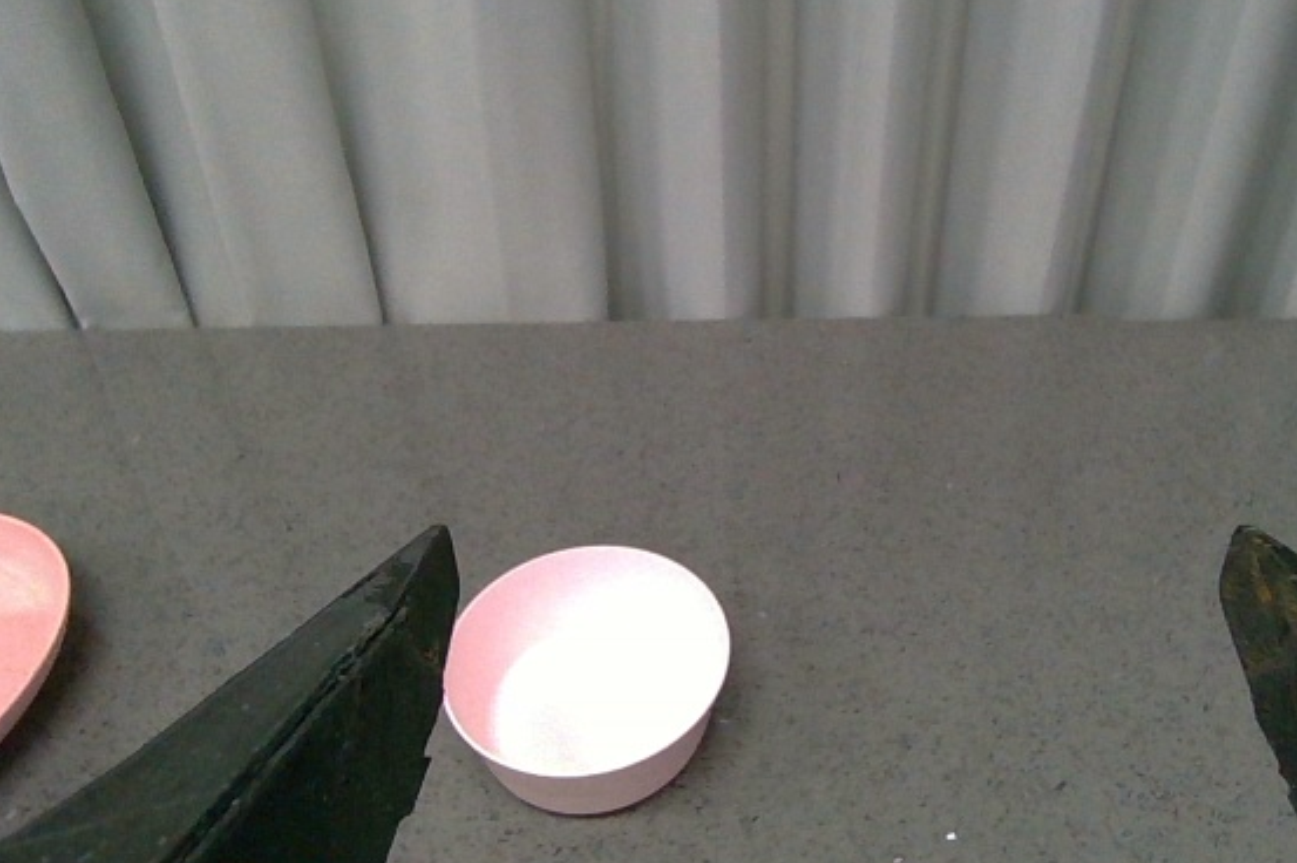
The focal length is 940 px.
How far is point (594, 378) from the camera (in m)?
0.658
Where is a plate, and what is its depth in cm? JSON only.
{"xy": [19, 620], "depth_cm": 45.3}
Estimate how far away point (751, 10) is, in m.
0.643
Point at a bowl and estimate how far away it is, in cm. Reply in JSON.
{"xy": [585, 674], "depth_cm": 43.8}
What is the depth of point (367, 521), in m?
0.530
